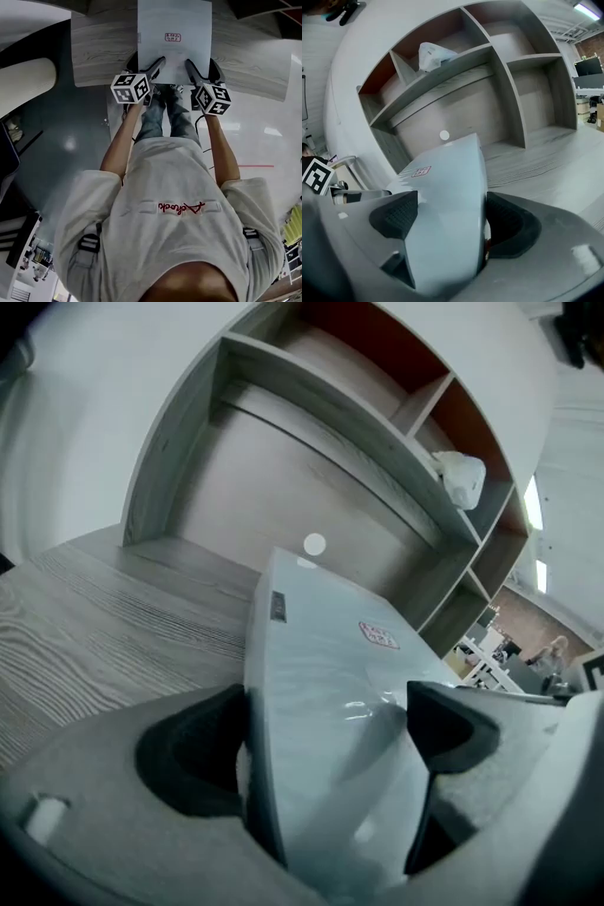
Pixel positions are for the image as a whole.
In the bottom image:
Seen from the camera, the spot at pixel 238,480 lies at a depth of 298 mm.
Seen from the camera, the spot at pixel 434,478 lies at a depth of 206 mm.
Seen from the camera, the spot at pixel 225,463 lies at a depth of 277 mm.
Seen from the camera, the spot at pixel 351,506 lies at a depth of 344 mm.
